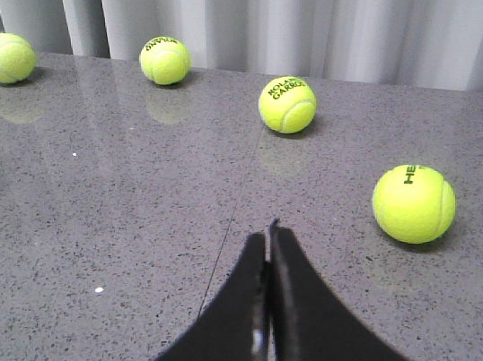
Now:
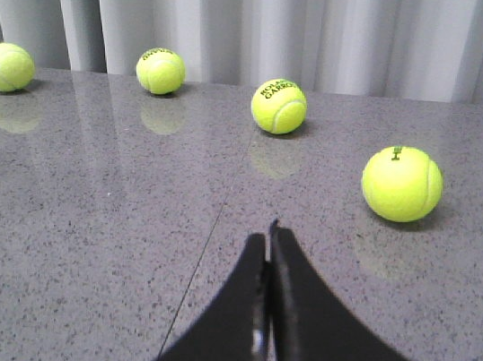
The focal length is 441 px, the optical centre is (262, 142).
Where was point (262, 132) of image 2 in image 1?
[270, 131]
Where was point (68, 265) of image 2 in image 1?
[77, 295]
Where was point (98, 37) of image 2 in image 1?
[99, 19]
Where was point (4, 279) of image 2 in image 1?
[15, 313]
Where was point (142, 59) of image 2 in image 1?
[145, 50]
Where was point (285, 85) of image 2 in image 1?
[293, 84]
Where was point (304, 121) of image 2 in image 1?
[313, 119]
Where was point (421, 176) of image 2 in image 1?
[435, 201]
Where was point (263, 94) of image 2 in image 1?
[271, 94]
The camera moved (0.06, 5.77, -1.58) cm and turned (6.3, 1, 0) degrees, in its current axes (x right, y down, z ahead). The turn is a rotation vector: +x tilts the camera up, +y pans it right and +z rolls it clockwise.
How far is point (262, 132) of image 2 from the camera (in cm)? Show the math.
Match in image 1: (270, 131)
Lens distortion: small
Without the rotation = (270, 131) rotated by (-6.3, -1, 0) degrees = (262, 180)
Parallax in y = 180 - 132 = 48 px
Pixels from centre = 180 - 142 = 38 px
Depth = (focal length * move down - pixels from centre * move ahead) / parallax = (441 * 5.77 - 38 * (-1.58)) / 48 = (2544.57 - (-60.04)) / 48 = 2604.61 / 48 = 54.3 cm
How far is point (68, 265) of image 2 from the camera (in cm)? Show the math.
Match in image 1: (77, 295)
Lens distortion: small
Without the rotation = (77, 295) rotated by (-6.3, -1, 0) degrees = (59, 353)
Parallax in y = 353 - 265 = 88 px
Pixels from centre = 353 - 142 = 211 px
Depth = (focal length * move down - pixels from centre * move ahead) / parallax = (441 * 5.77 - 211 * (-1.58)) / 88 = (2544.57 - (-333.38)) / 88 = 2877.95 / 88 = 32.7 cm
